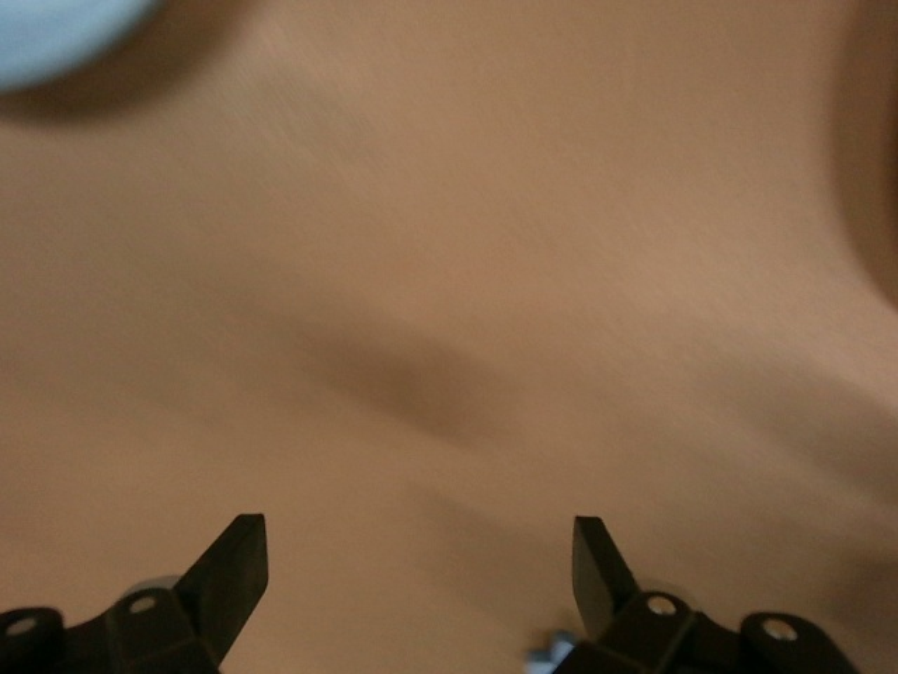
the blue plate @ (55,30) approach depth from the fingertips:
2.4 cm.
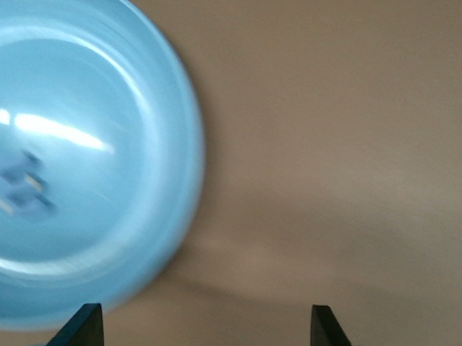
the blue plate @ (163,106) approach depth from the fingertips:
4.8 cm.
